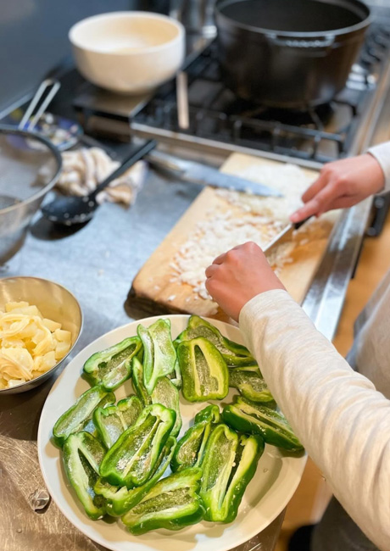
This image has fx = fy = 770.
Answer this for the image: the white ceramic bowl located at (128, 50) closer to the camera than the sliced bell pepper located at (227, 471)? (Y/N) N
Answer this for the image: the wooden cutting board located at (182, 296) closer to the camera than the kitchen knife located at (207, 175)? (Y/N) Y
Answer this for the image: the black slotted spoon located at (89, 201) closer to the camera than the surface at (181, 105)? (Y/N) Y
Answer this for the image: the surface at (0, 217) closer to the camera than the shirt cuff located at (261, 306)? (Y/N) N
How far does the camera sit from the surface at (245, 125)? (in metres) 1.346 m
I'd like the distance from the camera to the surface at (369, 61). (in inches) 60.5 in
